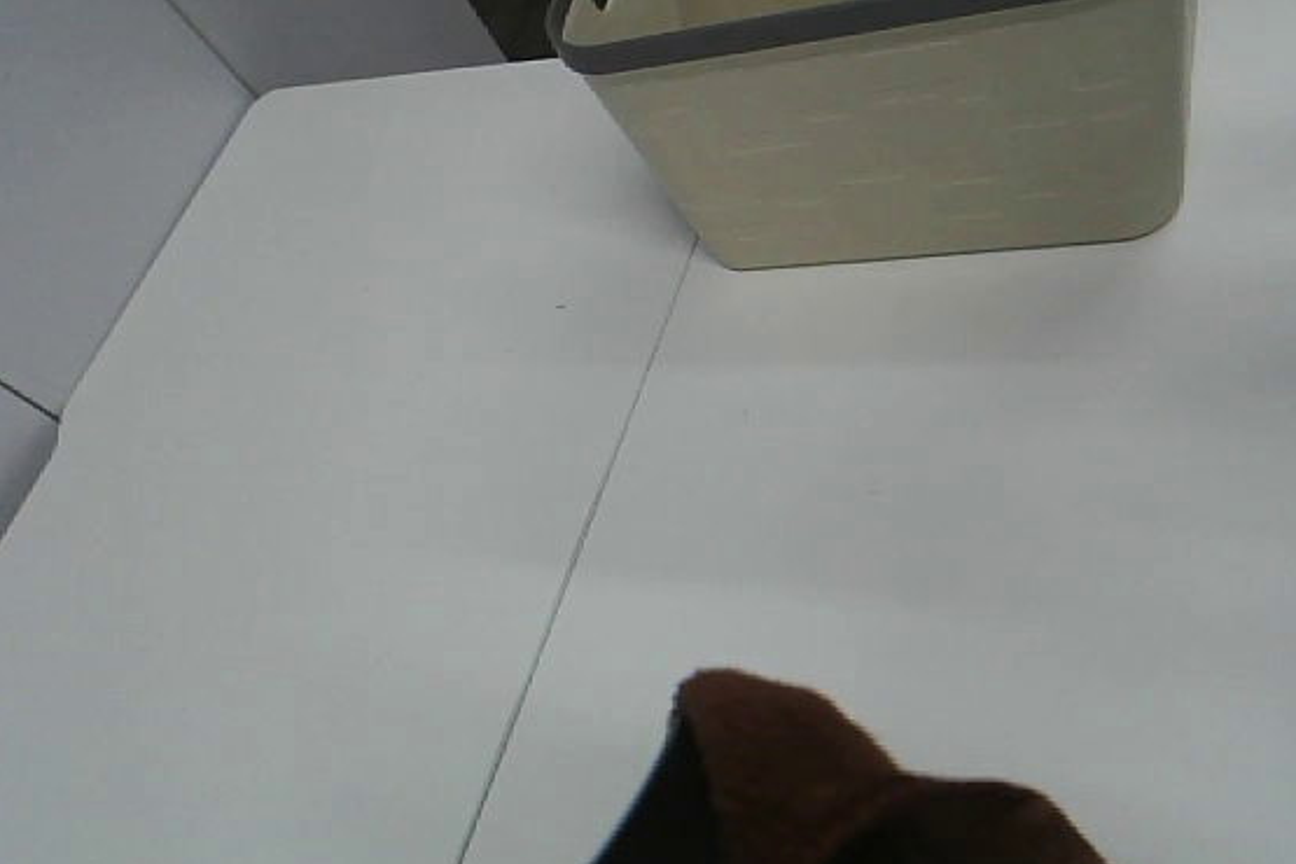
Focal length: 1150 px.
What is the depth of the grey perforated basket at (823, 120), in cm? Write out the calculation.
True size ≈ 32.1 cm
Edge pixels: (622, 123), (1185, 123)
Apparent size = 1185 - 622 = 563 px
Depth = focal length · true size / apparent size = 1150 · 32.1 / 563 = 65.6 cm
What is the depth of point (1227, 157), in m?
0.702
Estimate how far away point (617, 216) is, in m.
0.893
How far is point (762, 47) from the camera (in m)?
0.620
